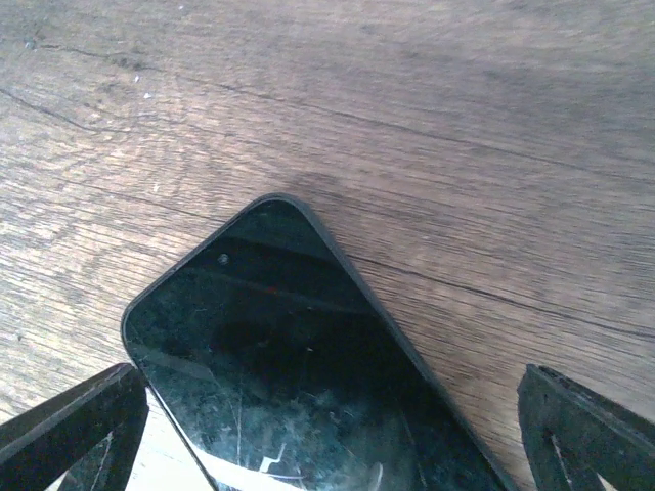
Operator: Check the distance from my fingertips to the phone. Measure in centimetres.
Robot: 1.7 cm
